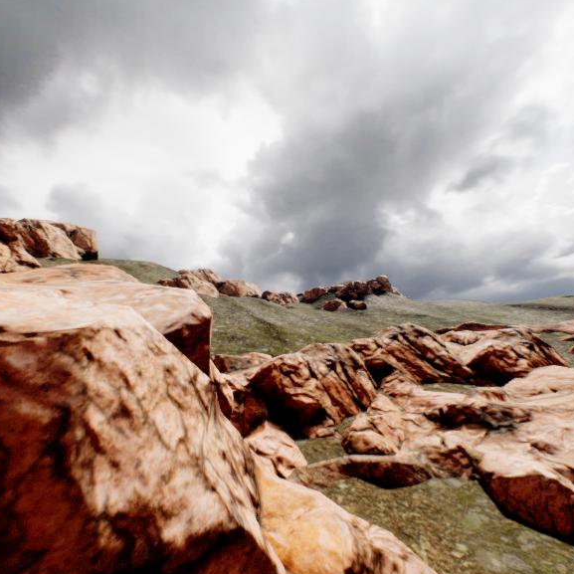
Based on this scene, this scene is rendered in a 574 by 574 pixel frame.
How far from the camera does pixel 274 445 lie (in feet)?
84.1

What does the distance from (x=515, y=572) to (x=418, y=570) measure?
836cm

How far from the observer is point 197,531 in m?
6.95

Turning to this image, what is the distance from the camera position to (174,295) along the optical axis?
1558 cm

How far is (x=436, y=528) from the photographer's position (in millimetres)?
18602

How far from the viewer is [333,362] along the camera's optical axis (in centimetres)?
3554

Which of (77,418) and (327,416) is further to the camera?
(327,416)

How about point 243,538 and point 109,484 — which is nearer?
point 109,484

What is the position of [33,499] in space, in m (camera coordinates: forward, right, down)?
(5.50, -4.61, 3.89)

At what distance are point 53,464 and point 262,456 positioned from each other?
21216 millimetres

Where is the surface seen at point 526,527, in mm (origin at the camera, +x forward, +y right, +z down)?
(18521, 13982, 14143)

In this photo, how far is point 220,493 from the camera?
26.6 feet

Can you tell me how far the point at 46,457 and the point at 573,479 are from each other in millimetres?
28610

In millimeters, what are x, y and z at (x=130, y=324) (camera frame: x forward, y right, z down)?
(8993, -4505, 1126)

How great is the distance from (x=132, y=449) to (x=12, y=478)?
6.71ft

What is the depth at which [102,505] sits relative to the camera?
5.79 meters

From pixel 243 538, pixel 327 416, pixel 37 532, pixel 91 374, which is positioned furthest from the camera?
pixel 327 416

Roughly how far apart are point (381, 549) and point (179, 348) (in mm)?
11231

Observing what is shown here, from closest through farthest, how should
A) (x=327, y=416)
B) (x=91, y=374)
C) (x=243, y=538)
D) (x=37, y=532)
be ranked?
(x=37, y=532)
(x=91, y=374)
(x=243, y=538)
(x=327, y=416)

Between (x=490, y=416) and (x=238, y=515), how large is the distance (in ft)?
95.9

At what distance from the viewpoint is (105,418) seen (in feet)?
21.7

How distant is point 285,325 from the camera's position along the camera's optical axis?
69238mm

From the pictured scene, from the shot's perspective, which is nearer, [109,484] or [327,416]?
[109,484]
